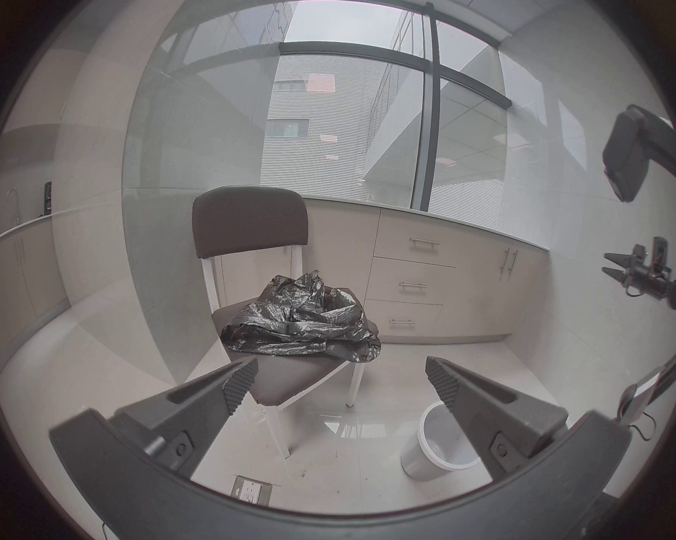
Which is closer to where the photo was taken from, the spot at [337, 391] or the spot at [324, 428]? spot at [324, 428]
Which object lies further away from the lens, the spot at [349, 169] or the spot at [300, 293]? spot at [349, 169]
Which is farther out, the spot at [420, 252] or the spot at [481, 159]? spot at [481, 159]
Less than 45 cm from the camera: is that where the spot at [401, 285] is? No
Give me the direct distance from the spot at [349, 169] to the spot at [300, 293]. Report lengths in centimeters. 98.9
